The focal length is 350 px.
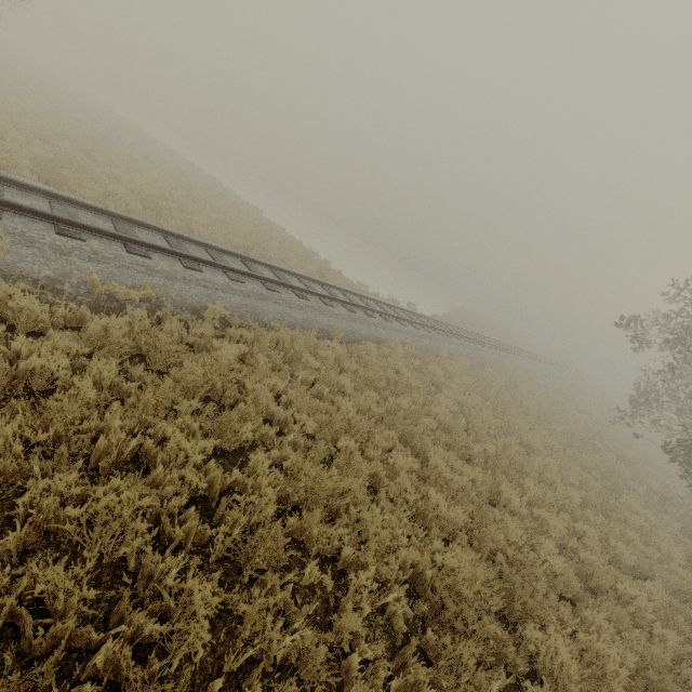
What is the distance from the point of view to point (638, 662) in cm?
530

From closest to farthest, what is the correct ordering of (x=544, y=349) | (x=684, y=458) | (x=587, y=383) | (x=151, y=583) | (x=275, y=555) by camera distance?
(x=151, y=583) < (x=275, y=555) < (x=684, y=458) < (x=587, y=383) < (x=544, y=349)

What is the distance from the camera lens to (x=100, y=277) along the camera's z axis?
6465mm

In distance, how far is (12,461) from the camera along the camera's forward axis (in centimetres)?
358

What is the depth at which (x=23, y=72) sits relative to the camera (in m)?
24.9

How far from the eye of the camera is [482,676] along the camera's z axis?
3.62 metres

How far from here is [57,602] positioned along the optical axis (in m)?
2.58

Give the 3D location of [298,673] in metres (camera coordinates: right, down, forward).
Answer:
(-0.44, 3.08, 3.26)

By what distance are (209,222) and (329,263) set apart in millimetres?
7708

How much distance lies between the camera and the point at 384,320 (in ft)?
48.4

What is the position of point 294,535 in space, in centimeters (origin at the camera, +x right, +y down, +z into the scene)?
(-66, 244, 445)

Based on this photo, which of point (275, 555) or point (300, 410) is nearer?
point (275, 555)

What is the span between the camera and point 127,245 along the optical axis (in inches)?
306

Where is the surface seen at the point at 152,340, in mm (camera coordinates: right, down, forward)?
(-3417, -105, 6125)

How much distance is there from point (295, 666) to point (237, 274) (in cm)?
878

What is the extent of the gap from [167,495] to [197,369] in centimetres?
241

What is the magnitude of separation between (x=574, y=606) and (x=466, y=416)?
210 inches

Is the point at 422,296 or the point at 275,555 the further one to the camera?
the point at 422,296

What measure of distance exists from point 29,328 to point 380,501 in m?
5.99

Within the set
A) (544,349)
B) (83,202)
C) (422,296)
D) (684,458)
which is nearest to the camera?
(83,202)
